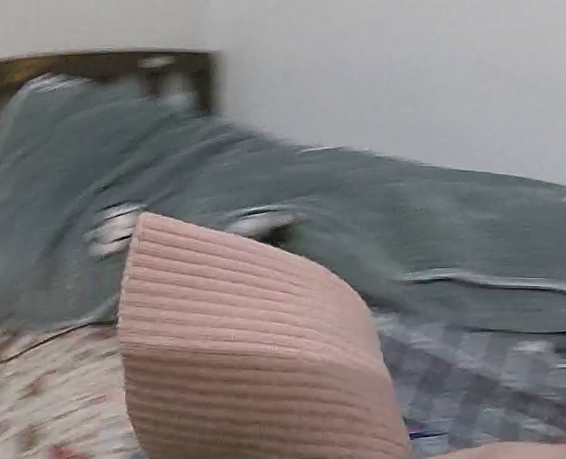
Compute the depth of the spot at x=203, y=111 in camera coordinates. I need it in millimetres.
The distance from the camera to the spot at x=203, y=111 is 1063 millimetres.
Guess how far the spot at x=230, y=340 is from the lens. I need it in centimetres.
In this image, the depth of the spot at x=230, y=340 is roughly 9.1 centimetres.
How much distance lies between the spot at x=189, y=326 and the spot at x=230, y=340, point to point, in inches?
The spot at x=230, y=340 lies at a distance from the spot at x=189, y=326 of about 0.4 inches.
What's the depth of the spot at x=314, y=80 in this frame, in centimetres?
Looking through the camera, the spot at x=314, y=80 is about 93.8 centimetres away.
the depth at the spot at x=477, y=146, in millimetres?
The distance between the lens and the spot at x=477, y=146 is 788 millimetres.
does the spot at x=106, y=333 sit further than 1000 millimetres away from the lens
Nope
